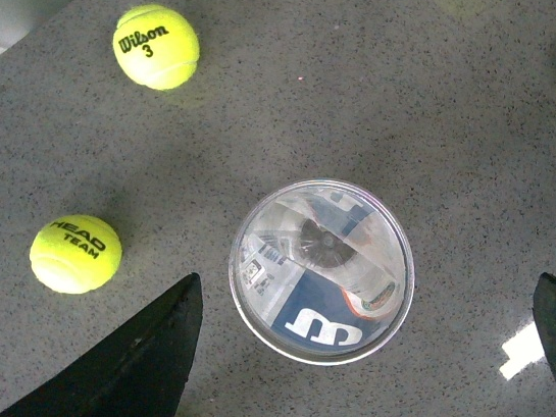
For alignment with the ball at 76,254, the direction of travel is left.
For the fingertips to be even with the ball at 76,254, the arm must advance 0.18 m.
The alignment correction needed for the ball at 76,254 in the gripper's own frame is 0.20 m to the left and 0.12 m down.
